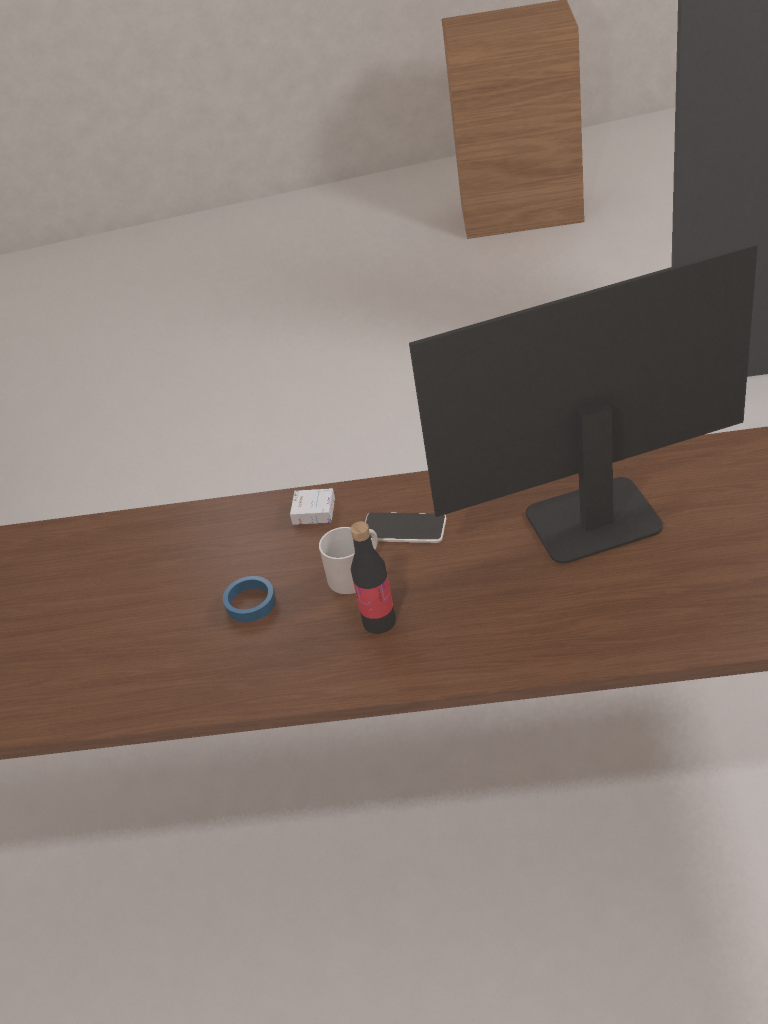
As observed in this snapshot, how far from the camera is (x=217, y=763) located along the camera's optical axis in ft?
8.870

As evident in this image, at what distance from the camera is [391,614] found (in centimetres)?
208.5

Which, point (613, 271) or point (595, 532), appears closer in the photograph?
point (595, 532)

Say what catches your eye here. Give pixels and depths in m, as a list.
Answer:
- bottle (371, 583): 2.012 m
- monitor (586, 396): 2.028 m

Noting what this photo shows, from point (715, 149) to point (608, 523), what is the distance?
129.0 centimetres

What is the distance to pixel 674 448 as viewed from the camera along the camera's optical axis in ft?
7.710

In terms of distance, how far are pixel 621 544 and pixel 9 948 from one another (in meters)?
1.488

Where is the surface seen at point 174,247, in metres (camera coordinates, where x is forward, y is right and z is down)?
(4.541, -0.803, -1.013)

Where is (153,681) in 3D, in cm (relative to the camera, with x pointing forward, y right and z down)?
(208.8, -40.6, 29.9)

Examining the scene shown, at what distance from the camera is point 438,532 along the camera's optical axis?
2255mm

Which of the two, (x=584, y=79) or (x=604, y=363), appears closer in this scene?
(x=604, y=363)

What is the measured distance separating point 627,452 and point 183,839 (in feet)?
4.165

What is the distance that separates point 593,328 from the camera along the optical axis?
194.1 centimetres

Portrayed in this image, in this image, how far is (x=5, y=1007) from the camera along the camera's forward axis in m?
2.336

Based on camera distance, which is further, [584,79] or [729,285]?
[584,79]

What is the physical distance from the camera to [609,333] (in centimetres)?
195.7

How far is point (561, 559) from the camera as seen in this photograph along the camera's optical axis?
215.4 cm

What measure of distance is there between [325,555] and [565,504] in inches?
18.84
